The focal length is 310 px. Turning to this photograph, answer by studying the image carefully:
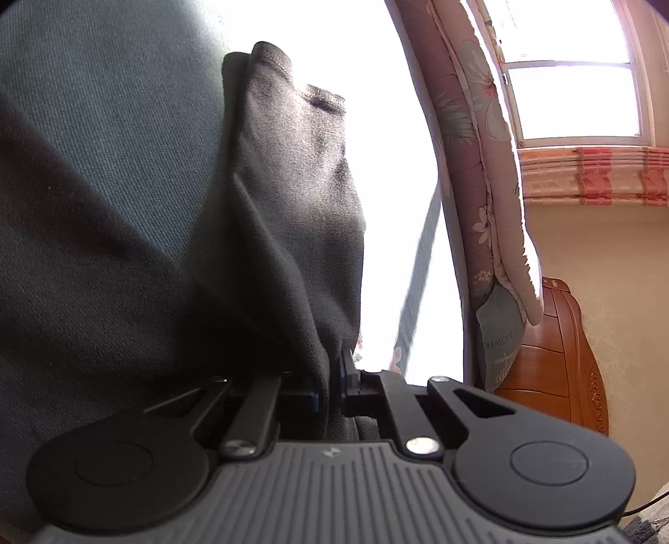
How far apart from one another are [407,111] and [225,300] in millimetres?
475

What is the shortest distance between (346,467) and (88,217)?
11.1 centimetres

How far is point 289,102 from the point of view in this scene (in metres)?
0.168

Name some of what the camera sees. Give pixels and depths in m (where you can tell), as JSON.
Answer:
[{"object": "pillow", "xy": [499, 334], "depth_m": 0.973}, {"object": "bright window", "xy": [573, 71]}, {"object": "dark grey garment", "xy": [288, 217]}, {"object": "wooden headboard", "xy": [560, 355], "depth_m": 1.147}, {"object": "floral quilt", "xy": [481, 167], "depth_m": 0.813}]

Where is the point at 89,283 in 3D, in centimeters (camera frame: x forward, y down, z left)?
(8.2, 0.0, 8.1)

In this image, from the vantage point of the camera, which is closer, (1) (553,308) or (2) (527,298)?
(2) (527,298)

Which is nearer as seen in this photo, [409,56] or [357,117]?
[357,117]

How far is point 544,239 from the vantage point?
6.620 feet

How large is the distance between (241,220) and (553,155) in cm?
251.8

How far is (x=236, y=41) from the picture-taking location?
144mm

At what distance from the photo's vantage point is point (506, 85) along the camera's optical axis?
5.609ft

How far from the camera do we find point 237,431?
0.215ft

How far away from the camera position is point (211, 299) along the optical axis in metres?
0.121

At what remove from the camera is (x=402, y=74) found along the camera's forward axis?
0.472 meters

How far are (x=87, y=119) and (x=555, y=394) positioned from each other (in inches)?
58.47

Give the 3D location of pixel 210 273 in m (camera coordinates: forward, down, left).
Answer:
(0.126, -0.004, 0.051)

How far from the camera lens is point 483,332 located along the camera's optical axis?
96.4 cm

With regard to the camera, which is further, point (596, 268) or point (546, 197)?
point (546, 197)
